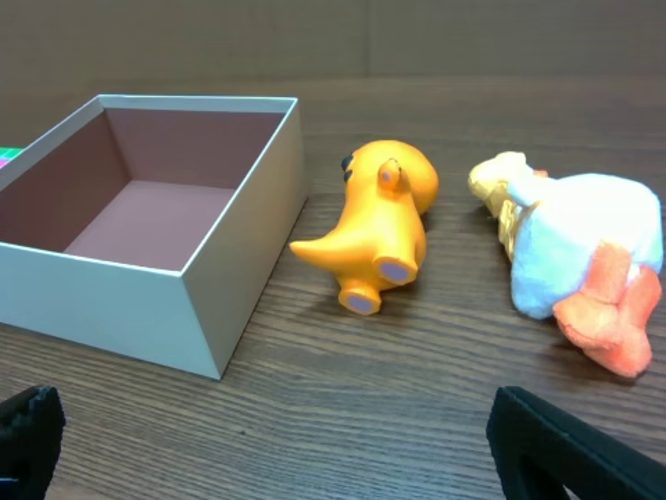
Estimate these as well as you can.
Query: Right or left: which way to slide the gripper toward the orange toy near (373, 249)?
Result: right
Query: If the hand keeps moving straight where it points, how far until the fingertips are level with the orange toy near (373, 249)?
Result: roughly 16.9 centimetres
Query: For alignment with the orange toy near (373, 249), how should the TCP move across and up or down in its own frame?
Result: right by 6.0 centimetres, then down by 3.9 centimetres
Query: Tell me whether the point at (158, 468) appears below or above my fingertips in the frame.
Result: below
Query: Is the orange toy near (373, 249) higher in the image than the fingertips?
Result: yes
